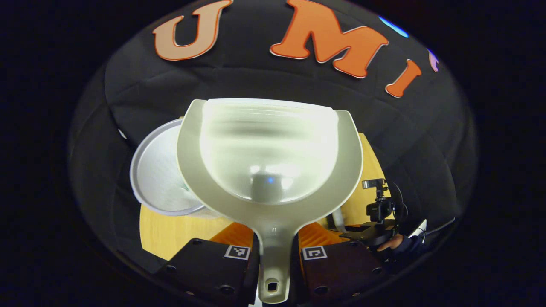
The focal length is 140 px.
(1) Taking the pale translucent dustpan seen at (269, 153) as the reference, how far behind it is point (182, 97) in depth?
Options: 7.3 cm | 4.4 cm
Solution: 7.3 cm
